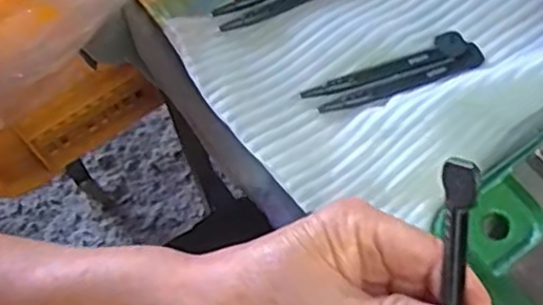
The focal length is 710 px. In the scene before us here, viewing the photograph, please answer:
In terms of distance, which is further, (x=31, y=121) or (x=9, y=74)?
(x=31, y=121)

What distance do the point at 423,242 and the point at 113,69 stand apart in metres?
0.36

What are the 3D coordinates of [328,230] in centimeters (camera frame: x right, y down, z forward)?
(2.2, 3.0, 27.4)

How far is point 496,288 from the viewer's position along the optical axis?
329 millimetres

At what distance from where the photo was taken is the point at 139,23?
431 millimetres

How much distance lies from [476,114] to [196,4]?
6.84 inches

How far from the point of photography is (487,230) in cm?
34.5

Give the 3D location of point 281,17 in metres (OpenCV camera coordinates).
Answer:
(0.006, -0.080, 0.416)

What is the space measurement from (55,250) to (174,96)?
15.6 cm

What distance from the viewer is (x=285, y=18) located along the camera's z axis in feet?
1.36

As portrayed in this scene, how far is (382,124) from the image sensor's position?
382mm

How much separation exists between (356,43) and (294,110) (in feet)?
0.18

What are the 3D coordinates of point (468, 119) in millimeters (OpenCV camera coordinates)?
(105, -18, 379)

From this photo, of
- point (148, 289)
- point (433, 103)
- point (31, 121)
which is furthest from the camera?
point (31, 121)

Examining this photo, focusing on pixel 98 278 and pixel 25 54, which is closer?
pixel 98 278

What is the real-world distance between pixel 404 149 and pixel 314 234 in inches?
4.67

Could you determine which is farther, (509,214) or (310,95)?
(310,95)

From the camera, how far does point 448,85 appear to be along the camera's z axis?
38.7cm

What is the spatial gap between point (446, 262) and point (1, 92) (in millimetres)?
310

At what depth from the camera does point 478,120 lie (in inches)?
14.97

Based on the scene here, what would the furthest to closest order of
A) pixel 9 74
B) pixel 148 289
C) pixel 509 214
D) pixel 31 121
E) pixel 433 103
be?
pixel 31 121 → pixel 9 74 → pixel 433 103 → pixel 509 214 → pixel 148 289

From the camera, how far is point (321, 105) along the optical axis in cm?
39.3

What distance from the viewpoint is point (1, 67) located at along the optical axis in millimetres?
419
